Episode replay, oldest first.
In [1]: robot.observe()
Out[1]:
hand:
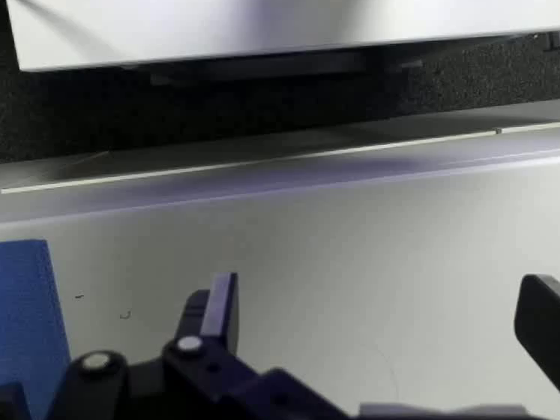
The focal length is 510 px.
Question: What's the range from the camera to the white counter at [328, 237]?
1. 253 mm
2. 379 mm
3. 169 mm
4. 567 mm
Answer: 2. 379 mm

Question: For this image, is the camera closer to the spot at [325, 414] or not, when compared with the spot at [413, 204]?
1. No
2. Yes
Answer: 2. Yes

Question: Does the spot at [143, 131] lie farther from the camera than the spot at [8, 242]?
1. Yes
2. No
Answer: 1. Yes

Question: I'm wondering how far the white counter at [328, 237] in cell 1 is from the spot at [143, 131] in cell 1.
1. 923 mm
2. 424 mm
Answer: 1. 923 mm

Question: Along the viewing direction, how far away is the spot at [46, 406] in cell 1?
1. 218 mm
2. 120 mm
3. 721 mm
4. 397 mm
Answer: 4. 397 mm

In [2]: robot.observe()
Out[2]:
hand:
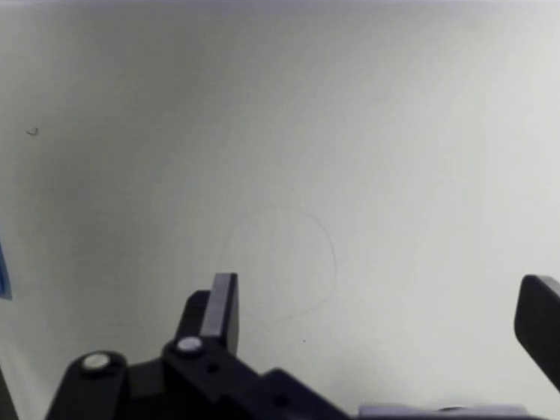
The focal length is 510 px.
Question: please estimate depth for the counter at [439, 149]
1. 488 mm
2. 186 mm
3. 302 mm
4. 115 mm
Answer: 3. 302 mm

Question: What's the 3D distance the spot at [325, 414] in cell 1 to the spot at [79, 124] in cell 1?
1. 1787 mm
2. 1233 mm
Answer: 2. 1233 mm

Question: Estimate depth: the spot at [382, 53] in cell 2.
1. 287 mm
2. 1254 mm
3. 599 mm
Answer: 1. 287 mm

